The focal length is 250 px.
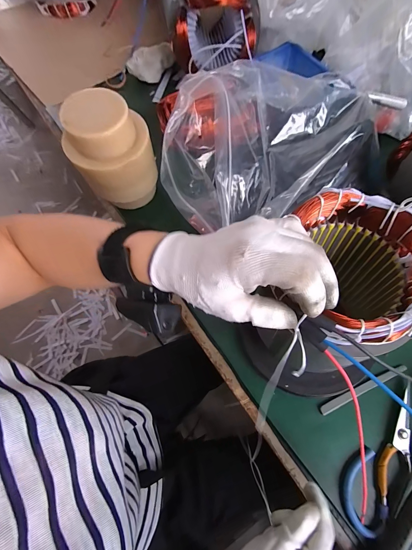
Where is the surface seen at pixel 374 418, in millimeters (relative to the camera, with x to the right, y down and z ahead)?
(219, 188, 266)

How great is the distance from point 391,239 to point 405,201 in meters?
0.035

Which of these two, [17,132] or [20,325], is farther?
[17,132]

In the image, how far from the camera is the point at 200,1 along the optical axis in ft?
1.639

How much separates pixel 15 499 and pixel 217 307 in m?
0.196

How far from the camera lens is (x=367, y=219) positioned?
0.237 metres

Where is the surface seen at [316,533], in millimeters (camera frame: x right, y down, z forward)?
(97, 230, 168)

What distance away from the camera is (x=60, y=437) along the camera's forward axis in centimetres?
21.1

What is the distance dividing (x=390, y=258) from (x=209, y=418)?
0.987m

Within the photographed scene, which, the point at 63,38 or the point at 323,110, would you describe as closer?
the point at 323,110

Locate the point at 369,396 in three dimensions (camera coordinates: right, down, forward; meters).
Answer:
(0.218, 0.165, 0.281)

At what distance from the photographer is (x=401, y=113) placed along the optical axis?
18.71 inches

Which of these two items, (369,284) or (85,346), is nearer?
(369,284)

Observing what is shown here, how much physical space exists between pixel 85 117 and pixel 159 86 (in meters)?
0.313

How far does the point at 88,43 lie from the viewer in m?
0.827

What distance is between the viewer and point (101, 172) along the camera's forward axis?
15.84 inches

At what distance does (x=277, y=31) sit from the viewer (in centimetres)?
56.8

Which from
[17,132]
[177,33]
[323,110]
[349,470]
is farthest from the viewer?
[17,132]

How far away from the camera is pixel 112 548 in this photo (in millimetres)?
176

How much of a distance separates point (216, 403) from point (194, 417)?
0.293 m

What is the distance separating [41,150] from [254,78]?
1806mm

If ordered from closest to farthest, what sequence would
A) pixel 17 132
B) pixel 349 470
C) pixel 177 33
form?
pixel 349 470 → pixel 177 33 → pixel 17 132

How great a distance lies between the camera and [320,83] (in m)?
0.437
